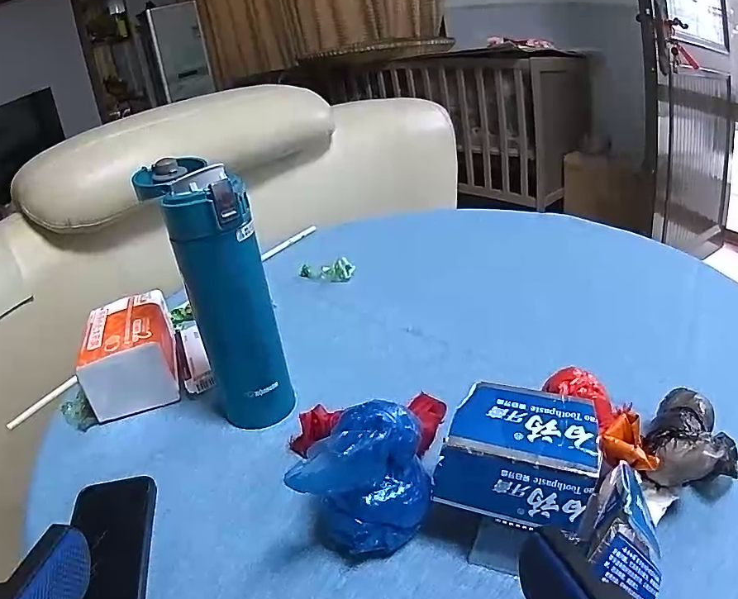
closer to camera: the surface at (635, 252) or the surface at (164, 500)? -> surface at (164, 500)
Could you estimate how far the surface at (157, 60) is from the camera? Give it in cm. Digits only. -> 384.6
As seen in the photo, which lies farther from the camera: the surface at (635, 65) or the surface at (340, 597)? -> surface at (635, 65)
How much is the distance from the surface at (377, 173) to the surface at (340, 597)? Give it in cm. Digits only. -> 79.7
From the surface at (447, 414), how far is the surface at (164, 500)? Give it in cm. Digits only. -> 23.6
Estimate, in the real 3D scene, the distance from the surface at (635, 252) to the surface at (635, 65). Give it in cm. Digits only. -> 199.6
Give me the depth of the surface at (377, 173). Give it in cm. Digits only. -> 94.5
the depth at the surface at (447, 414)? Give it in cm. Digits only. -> 40.4
